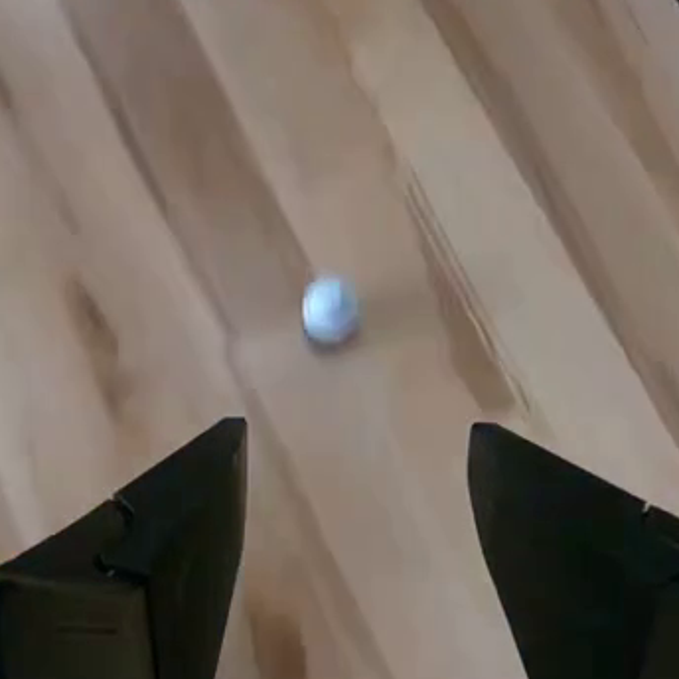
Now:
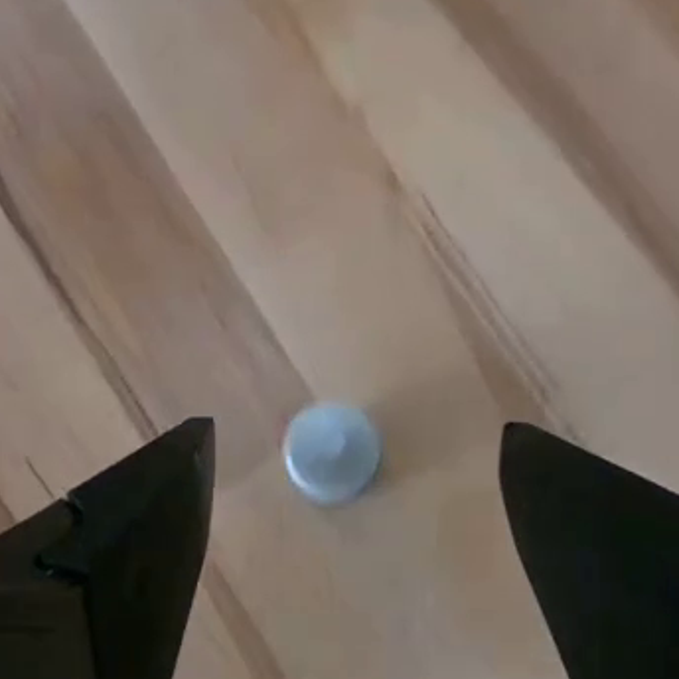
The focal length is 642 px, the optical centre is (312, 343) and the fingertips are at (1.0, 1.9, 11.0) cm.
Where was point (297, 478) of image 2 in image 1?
[308, 322]
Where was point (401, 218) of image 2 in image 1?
[392, 182]
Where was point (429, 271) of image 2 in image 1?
[408, 219]
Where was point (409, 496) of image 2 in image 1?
[378, 359]
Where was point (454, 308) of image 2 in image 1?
[421, 244]
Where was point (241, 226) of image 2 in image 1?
[284, 167]
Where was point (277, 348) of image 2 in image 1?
[299, 249]
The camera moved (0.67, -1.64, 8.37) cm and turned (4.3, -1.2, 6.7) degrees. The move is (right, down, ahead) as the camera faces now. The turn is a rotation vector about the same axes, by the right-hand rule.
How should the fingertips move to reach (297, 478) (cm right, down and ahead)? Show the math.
Same point in image 1: (308, 322)
Lens distortion: small
With the camera's turn undone = (308, 322) rotated by (-4.3, 1.2, -6.7) degrees = (322, 370)
Shift in y = 370 − 478 = -108 px
Pixels from centre = 370 − 343 = 27 px
Depth = (focal length × move down − pixels from centre × move ahead) ÷ shift = (642 × (-1.64) − 27 × 8.37) ÷ (-108) = (-1052.88 − 225.99) ÷ (-108) = -1278.87 ÷ (-108) = 11.8 cm
Right of the camera = (x − centre x) × depth ÷ focal length = (297 − 312) × 11.8 ÷ 642 = -0.3 cm
Down from the camera = (y − centre y) × depth ÷ focal length = (478 − 343) × 11.8 ÷ 642 = 2.5 cm
Offset = (right, down, depth) − fingertips = (-0.3, 2.5, 11.8) − (1.0, 1.9, 11.0) = (-1.3, 0.6, 0.8) cm
Between the fingers? maybe
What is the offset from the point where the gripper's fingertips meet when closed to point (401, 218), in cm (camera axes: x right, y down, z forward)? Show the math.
Same point in image 1: (392, 182)
Lens distortion: small
With the camera's turn undone = (392, 182) rotated by (-4.3, 1.2, -6.7) degrees = (388, 223)
Shift in x = 388 − 401 = -13 px
Pixels from centre = 388 − 312 = 76 px
Depth = (focal length × move right − pixels from centre × move ahead) ÷ shift = (642 × 0.67 − 76 × 8.37) ÷ (-13) = (430.14 − 636.12) ÷ (-13) = -205.98 ÷ (-13) = 15.8 cm
Right of the camera = (x − centre x) × depth ÷ focal length = (401 − 312) × 15.8 ÷ 642 = 2.2 cm
Down from the camera = (y − centre y) × depth ÷ focal length = (218 − 343) × 15.8 ÷ 642 = -3.1 cm
Offset = (right, down, depth) − fingertips = (2.2, -3.1, 15.8) − (1.0, 1.9, 11.0) = (1.2, -5.0, 4.8) cm
Between the fingers? no
